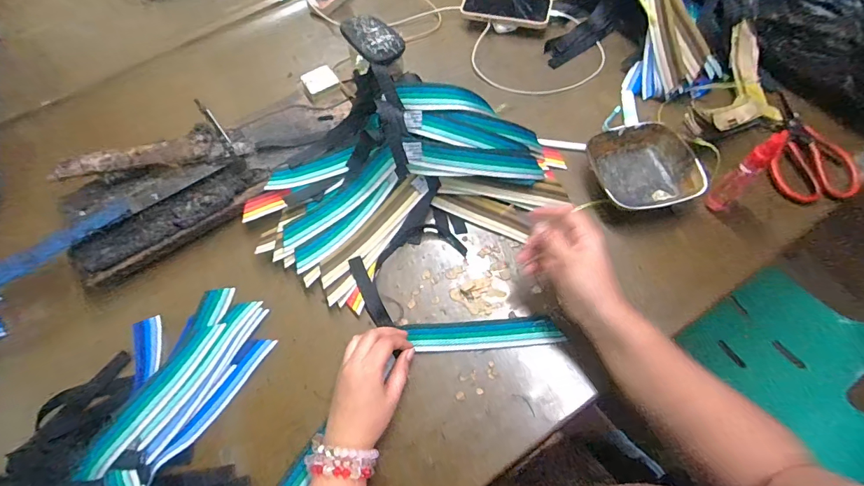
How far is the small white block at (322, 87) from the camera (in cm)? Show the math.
Endpoints: (316, 68), (327, 103)
Physical size ≈ 5.7 cm
Apparent size = √((327 − 316)² + (103 − 68)²) = 37 px
Focal length ≈ 400 px
Depth = focal length × physical size / apparent size = 400 × 5.7 / 37 = 61.6 cm
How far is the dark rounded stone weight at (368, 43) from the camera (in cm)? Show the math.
Endpoints: (351, 17), (395, 61)
Physical size ≈ 8.2 cm
Apparent size = √((395 − 351)² + (61 − 17)²) = 62 px
Depth = focal length × physical size / apparent size = 400 × 8.2 / 62 = 52.9 cm
